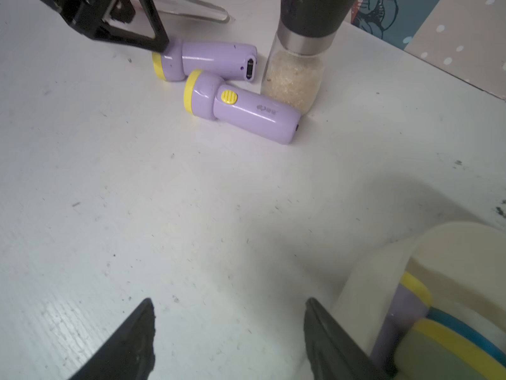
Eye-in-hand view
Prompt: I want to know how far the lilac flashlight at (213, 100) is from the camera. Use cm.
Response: Close to 21.9 cm.

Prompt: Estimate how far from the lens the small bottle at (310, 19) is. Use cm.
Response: It's roughly 15.7 cm from the lens.

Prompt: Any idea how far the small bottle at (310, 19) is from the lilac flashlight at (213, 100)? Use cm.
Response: They're about 10.4 cm apart.

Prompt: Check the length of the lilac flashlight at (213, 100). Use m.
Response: I'd put the lilac flashlight at (213, 100) at 0.119 m.

